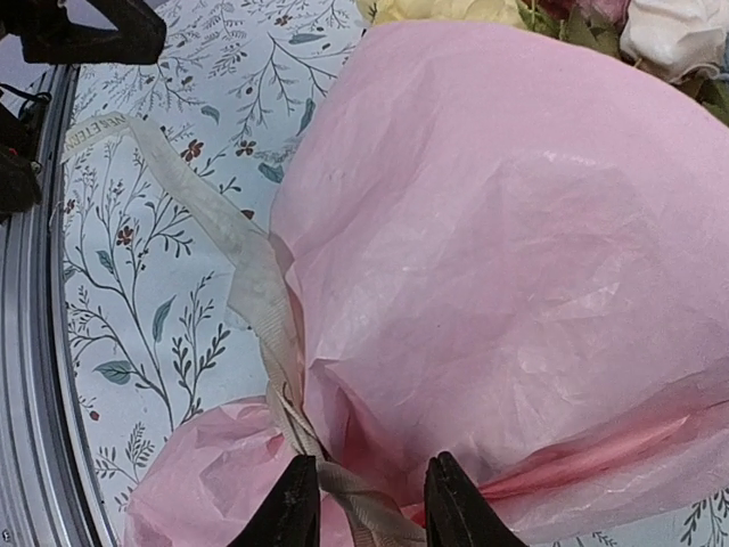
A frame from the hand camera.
the cream ribbon distance from fingertips - 1.8 centimetres
